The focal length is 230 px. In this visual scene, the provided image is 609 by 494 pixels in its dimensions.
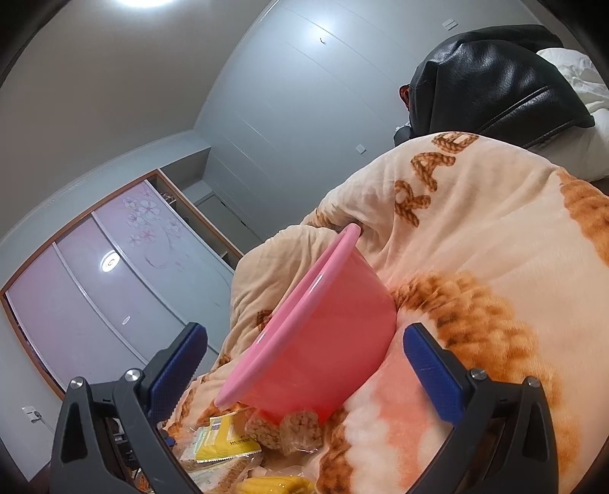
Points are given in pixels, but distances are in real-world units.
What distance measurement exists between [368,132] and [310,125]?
0.671 meters

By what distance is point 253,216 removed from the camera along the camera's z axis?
3.532 meters

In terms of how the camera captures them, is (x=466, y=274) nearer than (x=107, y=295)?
Yes

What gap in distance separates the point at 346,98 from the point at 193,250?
2.291 meters

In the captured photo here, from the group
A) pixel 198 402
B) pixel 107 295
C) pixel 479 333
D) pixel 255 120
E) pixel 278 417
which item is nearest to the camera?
pixel 479 333

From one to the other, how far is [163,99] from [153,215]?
145.2cm

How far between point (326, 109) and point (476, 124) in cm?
238.2

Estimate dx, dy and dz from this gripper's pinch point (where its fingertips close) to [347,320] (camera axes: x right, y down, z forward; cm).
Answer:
(4.1, 2.2, 8.6)

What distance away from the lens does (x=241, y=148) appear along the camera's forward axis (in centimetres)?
286.4

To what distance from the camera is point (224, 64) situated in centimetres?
214.4

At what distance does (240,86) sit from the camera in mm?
2287

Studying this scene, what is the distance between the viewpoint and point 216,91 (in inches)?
94.95

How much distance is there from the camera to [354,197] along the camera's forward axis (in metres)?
0.494

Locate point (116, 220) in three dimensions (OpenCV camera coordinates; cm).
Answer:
(-187.0, -39.2, 177.2)

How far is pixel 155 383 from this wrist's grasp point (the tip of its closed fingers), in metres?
0.087

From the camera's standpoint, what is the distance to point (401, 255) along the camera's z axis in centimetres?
36.5

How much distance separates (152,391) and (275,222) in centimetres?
344.7

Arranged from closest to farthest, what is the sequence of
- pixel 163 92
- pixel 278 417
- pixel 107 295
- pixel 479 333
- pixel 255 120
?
pixel 479 333, pixel 278 417, pixel 107 295, pixel 163 92, pixel 255 120

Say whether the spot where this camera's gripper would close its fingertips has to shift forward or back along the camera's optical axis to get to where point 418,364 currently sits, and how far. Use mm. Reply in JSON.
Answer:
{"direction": "back", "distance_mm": 36}

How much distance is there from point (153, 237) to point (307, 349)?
2.383 metres

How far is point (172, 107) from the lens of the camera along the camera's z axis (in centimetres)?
218.0

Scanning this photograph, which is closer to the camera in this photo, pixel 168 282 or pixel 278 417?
pixel 278 417

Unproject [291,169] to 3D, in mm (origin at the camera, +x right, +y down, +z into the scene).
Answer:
(-150, -1138, 2824)

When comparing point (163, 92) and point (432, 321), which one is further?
point (163, 92)

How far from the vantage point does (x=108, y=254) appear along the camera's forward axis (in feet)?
5.354

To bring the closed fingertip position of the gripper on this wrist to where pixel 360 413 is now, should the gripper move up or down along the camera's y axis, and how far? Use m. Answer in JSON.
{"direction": "down", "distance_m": 0.079}

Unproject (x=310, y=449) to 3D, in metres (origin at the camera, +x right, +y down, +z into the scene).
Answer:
(0.007, 0.182, 0.169)
